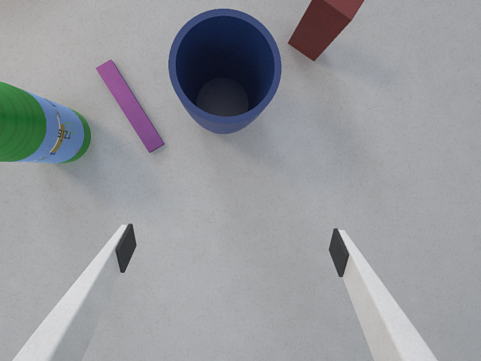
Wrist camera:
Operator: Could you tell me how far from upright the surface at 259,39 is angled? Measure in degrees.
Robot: approx. 0°
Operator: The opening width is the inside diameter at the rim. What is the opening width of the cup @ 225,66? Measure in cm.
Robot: approx. 6.3 cm
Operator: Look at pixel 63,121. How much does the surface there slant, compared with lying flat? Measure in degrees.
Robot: approx. 90°
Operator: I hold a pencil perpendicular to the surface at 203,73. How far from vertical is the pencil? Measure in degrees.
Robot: approx. 85°
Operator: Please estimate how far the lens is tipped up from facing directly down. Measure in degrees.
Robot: approx. 5°
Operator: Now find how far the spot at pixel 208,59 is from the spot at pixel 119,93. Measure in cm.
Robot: approx. 9.8 cm
